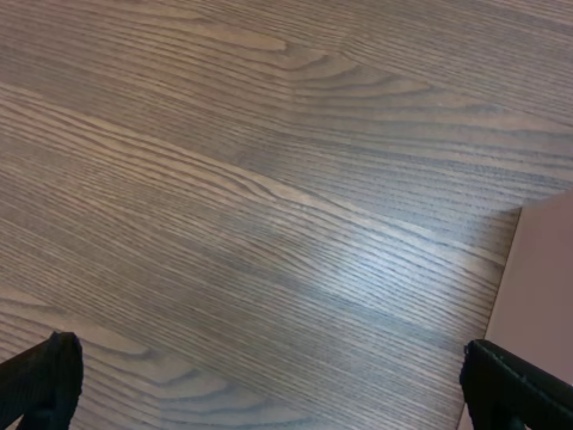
[request] Where along the depth axis is the surface at (498,220), counting from the camera?
1) 31.0 cm
2) 47.7 cm
3) 20.1 cm
4) 13.1 cm
[reply] 1
[request] Range to the surface at (153,123)?
1) 59.1 cm
2) 33.7 cm
[reply] 2
[request] Find the depth of the surface at (414,326).
1) 49.4 cm
2) 29.7 cm
3) 17.9 cm
4) 10.8 cm
[reply] 2
[request] From the camera, how far is the surface at (368,19)?
1) 16.1 cm
2) 34.7 cm
3) 7.5 cm
4) 3.5 cm
[reply] 2
[request] If I'm looking through this camera, how far away is the surface at (199,93)?
1) 57.0 cm
2) 20.3 cm
3) 34.1 cm
[reply] 3
[request] Need depth of the surface at (97,120) from the camera.
1) 17.6 cm
2) 34.0 cm
3) 65.8 cm
[reply] 2
[request] Tell me how far into the scene the surface at (400,206) sits, measured from the camera.
1) 146.9 cm
2) 14.6 cm
3) 31.5 cm
4) 68.0 cm
[reply] 3
